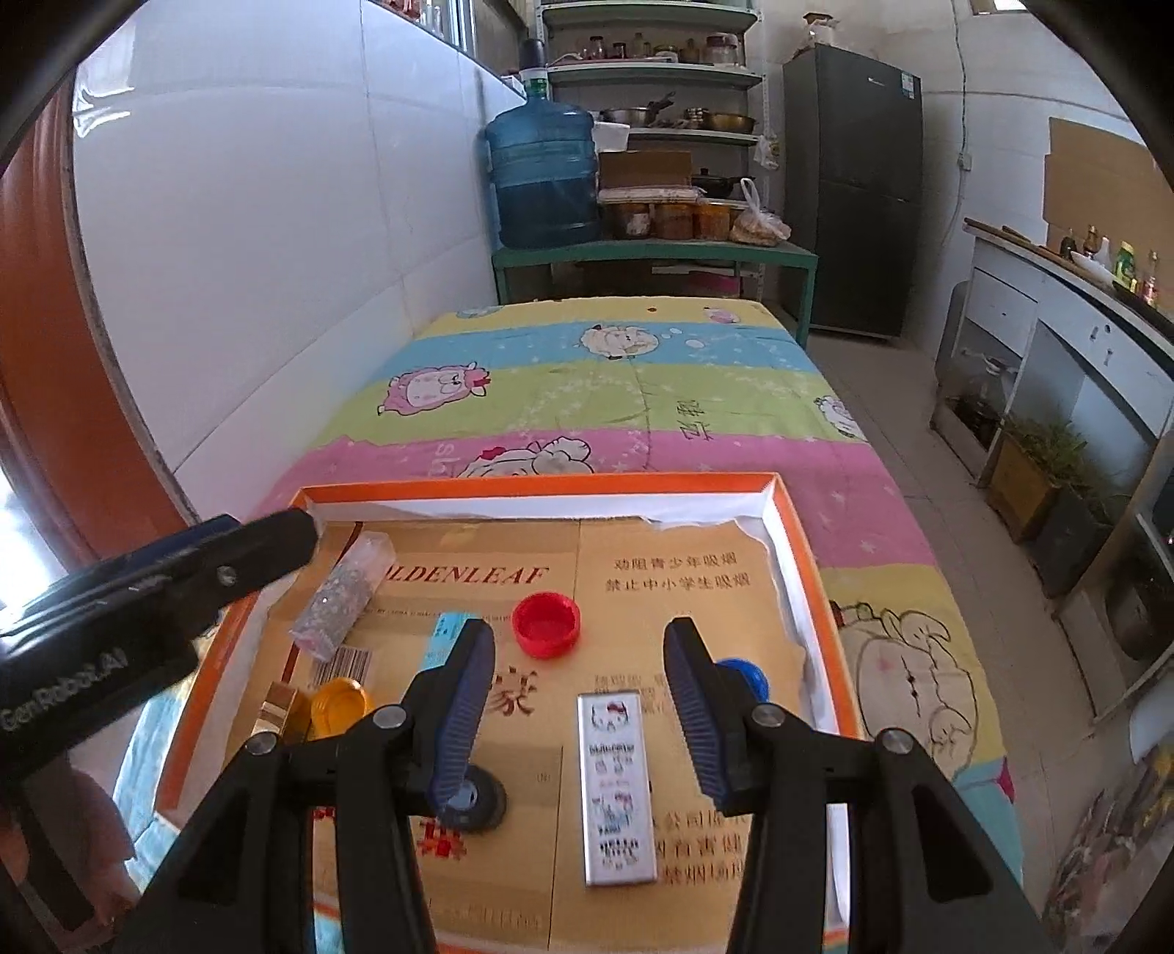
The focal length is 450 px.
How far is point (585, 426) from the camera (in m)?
0.35
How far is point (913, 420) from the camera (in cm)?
127.0
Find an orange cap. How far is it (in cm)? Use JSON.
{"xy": [339, 704], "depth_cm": 17.1}
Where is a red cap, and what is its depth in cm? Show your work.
Location: (545, 624)
Edges: (512, 629), (580, 622)
Apparent size = √((580 - 512)² + (629 - 622)²) = 68 px
Actual size ≈ 3.1 cm
Distance = focal length · actual size / apparent size = 450 · 3.1 / 68 = 20.5 cm
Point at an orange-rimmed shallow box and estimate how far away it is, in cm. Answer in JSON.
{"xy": [541, 483], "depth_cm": 25.1}
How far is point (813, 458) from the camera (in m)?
0.30
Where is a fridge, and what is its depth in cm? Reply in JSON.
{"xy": [850, 184], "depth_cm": 132.0}
